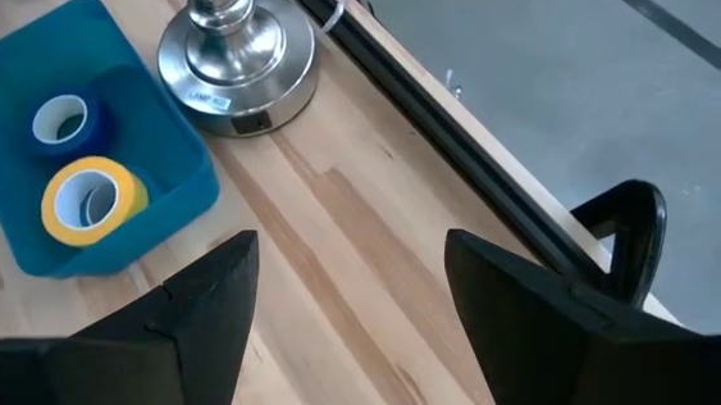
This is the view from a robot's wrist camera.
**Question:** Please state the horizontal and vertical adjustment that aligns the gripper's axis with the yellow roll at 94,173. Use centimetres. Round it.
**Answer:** 16cm to the left and 4cm down

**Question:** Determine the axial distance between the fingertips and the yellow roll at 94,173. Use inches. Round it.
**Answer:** 6in

